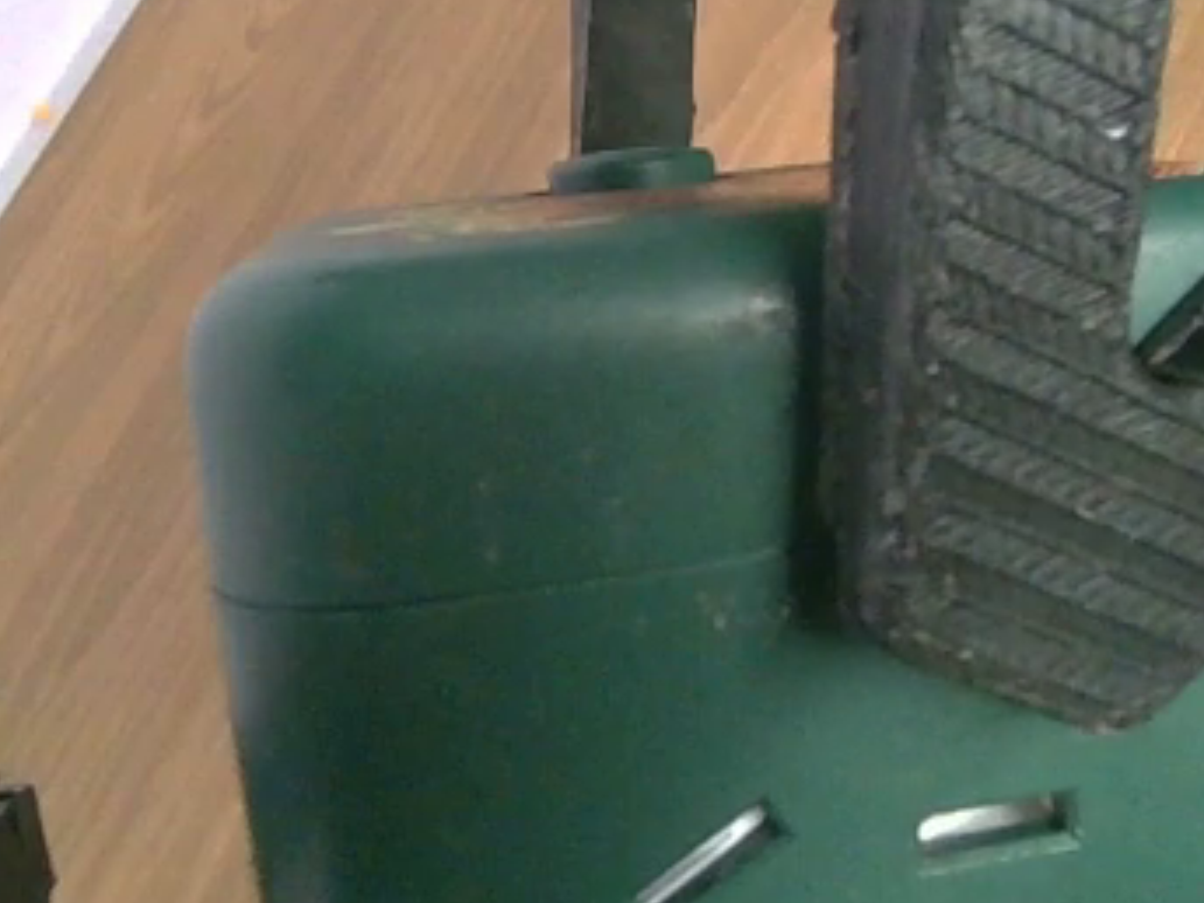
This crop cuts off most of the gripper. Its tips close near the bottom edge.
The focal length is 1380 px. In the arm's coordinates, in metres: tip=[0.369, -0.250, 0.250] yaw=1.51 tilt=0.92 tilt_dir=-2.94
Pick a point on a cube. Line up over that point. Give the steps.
Cube: at (540, 684)
Where the gripper would land: (614, 878)
Offset right in the picture ~ 0.010 m (measured in the arm's xy plane; from this camera angle, the point appears left of the landing spot)
Offset up in the picture ~ 0.005 m
Picture right, in the arm's axes = (cos(yaw), sin(yaw)) = (cos(1.51), sin(1.51)) = (0.061, 0.998)
Picture up, in the arm's axes = (-sin(yaw), cos(yaw)) = (-0.998, 0.061)
Move = offset right * picture right + offset up * picture up = 0.010 * (0.061, 0.998) + 0.005 * (-0.998, 0.061) = (-0.004, 0.010) m
Target = tip + move = (0.369, -0.250) + (-0.004, 0.010) = (0.365, -0.240) m
Length of the move = sqrt((-0.004)**2 + 0.010**2) = 0.011 m
Lined up to begin with (within 0.02 m)? 0.011 < 0.02, so yes
